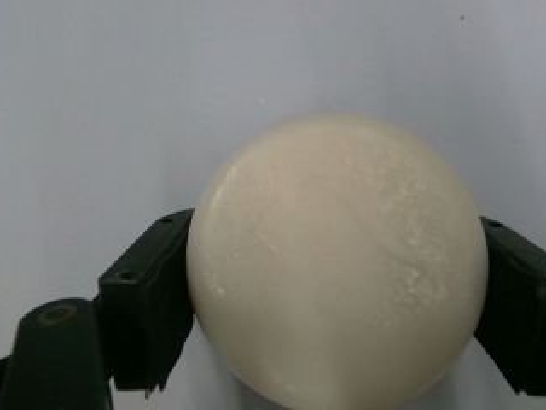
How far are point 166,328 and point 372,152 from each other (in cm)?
5.2

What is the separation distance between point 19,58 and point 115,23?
0.032 metres

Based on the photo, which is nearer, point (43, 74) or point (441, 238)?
point (441, 238)

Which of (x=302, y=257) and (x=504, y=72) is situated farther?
(x=504, y=72)

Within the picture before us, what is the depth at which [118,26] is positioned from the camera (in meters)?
0.119

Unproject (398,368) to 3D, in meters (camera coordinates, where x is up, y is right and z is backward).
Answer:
(-0.027, 0.021, -0.061)

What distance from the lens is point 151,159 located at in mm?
113

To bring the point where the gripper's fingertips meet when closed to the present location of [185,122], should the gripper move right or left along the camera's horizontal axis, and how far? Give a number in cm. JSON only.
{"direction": "left", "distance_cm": 4.0}

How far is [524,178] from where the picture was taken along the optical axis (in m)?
0.108

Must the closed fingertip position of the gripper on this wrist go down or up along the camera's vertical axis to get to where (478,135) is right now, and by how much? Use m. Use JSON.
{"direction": "up", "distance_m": 0.028}

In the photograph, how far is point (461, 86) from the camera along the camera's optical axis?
4.43 inches

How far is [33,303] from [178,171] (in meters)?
0.056

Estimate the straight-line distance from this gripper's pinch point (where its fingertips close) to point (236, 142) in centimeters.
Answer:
3.5

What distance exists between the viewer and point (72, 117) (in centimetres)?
11.6

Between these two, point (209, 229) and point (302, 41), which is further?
point (302, 41)

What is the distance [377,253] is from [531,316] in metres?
0.028

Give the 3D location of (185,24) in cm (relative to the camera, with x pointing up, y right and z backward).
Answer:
(5.7, -2.8, -11.9)

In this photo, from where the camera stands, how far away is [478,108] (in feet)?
0.365

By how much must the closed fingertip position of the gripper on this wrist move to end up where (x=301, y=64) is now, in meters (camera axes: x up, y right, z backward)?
(0.050, -0.005, -0.003)

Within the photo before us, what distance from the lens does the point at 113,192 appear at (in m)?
0.112

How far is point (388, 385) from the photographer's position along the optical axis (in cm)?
6.0

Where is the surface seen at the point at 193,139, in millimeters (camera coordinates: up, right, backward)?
(20, -24, -113)

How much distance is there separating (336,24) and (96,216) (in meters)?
0.095

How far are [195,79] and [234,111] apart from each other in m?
0.016

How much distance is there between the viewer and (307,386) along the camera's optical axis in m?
0.061
